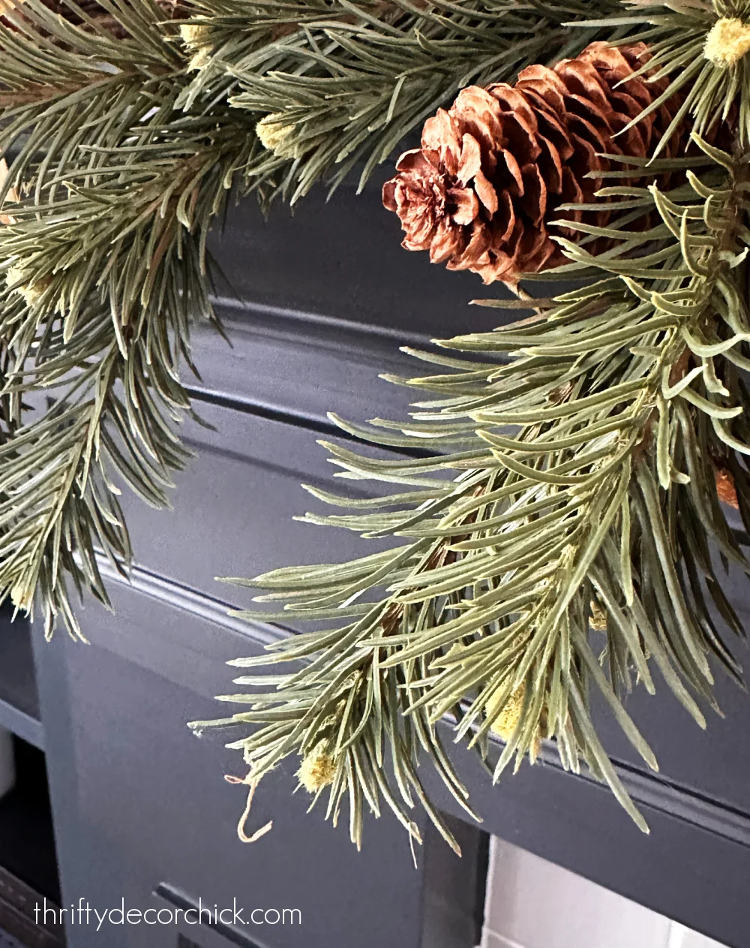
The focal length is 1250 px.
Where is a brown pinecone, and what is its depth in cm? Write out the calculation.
Pixel: (525, 159)
Edges: (403, 245), (647, 60)
Size in the image = √((647 - 403)² + (245 - 60)²) = 306 px
Real size ≈ 6.8 cm
Depth = focal length · real size / size in the image = 1250 · 6.8 / 306 = 27.8 cm
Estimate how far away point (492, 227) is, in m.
0.275
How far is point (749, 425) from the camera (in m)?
0.278
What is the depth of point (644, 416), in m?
0.260
